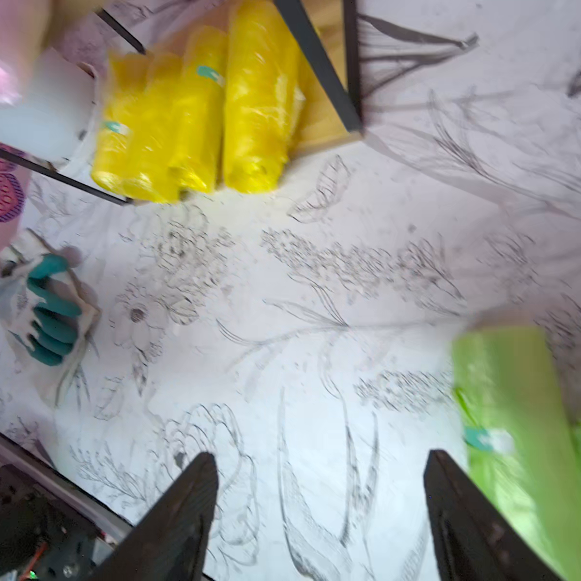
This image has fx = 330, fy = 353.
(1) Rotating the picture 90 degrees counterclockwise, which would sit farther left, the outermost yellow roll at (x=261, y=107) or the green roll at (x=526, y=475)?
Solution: the outermost yellow roll
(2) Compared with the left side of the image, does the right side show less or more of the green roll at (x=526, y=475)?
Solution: more
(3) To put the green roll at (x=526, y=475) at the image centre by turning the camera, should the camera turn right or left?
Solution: right
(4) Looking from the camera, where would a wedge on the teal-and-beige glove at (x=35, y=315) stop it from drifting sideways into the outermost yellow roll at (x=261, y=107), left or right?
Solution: right
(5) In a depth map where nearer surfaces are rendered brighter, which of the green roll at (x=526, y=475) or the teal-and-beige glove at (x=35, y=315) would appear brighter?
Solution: the green roll
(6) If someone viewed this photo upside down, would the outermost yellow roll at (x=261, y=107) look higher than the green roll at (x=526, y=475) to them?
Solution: no
